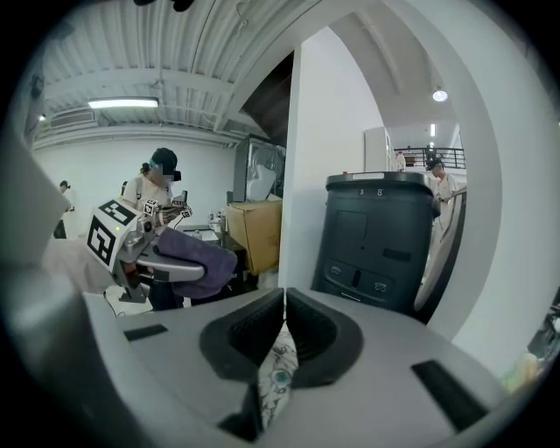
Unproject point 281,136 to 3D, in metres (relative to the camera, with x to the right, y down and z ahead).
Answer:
(-0.045, -1.457, 1.967)

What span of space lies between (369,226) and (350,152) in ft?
3.249

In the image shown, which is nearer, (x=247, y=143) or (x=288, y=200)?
(x=288, y=200)

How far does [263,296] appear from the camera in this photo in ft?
0.289

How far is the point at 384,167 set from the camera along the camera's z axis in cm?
121.8

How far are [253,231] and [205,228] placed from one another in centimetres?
85.9

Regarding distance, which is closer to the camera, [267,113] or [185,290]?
[185,290]

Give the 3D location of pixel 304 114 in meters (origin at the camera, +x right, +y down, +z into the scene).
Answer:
(0.138, -0.721, 0.719)

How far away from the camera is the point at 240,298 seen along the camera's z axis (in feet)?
0.269

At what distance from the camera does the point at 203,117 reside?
6.899ft

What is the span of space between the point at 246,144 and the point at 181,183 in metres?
2.165

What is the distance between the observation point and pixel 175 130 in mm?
2047

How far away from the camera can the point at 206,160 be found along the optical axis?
2.749 m

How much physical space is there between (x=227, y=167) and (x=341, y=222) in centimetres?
331.2

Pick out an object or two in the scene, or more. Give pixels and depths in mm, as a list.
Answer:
- dark bin (385, 236): 462 mm

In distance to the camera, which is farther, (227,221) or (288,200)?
(227,221)

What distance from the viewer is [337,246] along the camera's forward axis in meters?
0.635

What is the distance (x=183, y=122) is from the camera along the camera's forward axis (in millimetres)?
2076
